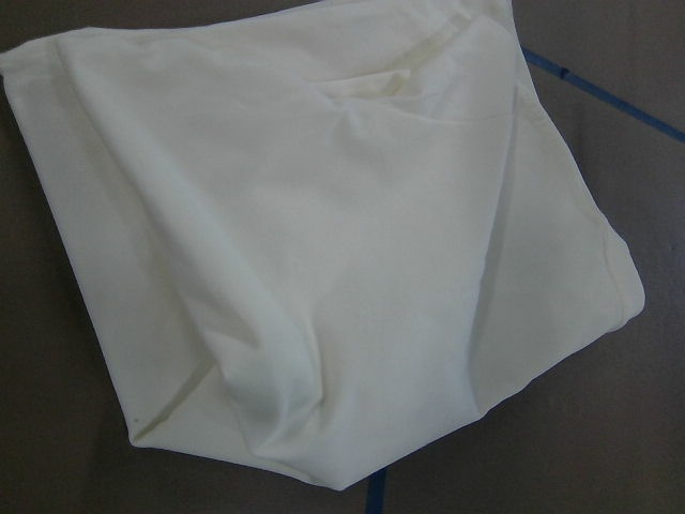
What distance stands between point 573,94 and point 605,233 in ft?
0.377

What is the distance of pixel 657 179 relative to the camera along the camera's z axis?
43.3 centimetres

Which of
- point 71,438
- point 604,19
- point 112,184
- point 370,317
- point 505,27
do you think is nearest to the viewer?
point 71,438

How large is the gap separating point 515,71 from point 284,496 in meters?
0.319

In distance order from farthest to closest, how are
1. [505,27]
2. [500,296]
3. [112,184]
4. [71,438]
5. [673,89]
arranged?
[673,89] → [505,27] → [500,296] → [112,184] → [71,438]

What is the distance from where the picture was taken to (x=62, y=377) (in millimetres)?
213

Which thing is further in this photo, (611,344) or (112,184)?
(611,344)

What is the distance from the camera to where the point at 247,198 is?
9.93 inches

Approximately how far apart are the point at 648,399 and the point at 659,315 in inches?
2.77

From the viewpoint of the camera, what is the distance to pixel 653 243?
1.363 feet

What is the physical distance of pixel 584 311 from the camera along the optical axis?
357 millimetres

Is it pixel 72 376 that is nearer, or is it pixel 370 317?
pixel 72 376

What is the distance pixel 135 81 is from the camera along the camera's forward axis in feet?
0.786

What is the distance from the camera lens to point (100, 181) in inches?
9.01

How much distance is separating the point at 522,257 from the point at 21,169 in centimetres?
29.2

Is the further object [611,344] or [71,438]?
[611,344]

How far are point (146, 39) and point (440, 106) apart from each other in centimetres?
17.7

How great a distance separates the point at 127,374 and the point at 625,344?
35.0cm

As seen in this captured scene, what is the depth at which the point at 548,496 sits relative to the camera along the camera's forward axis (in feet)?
1.062

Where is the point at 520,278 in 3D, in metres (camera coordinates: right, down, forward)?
(0.119, 0.013, 0.335)

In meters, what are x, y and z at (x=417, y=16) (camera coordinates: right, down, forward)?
(0.049, -0.160, 0.328)

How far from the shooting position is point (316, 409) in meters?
0.249

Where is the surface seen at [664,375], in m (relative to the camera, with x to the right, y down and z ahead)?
(0.256, 0.092, 0.396)
